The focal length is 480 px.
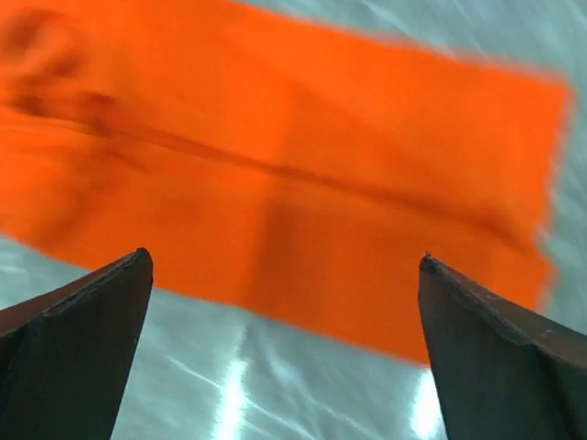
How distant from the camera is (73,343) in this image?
10.1 centimetres

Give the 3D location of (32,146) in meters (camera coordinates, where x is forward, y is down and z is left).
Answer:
(0.327, -0.051, 0.180)

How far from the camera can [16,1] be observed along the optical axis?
357 millimetres

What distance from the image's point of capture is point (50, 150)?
32.5 centimetres

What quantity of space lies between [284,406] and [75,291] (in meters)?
0.230

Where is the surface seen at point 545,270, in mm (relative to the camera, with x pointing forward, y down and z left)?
(317, 34, -170)

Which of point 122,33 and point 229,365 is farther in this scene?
point 122,33

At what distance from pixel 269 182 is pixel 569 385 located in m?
0.272

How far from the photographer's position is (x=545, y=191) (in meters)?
0.328

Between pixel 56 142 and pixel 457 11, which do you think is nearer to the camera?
pixel 56 142

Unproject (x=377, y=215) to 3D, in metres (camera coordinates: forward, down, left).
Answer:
(0.321, -0.003, -0.057)

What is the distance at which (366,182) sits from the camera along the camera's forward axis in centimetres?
32.8

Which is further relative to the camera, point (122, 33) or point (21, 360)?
point (122, 33)

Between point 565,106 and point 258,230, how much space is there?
240mm

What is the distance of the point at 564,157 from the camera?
0.333 m

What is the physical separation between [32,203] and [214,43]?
0.171 metres

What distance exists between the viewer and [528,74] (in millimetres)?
345

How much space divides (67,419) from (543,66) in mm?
373

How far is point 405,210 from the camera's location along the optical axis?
12.72 inches

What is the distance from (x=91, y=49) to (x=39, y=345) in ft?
1.025

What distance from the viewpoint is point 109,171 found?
329mm

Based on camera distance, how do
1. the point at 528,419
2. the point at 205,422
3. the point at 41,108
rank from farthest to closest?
1. the point at 41,108
2. the point at 205,422
3. the point at 528,419

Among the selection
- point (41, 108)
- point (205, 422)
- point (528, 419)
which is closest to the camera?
point (528, 419)
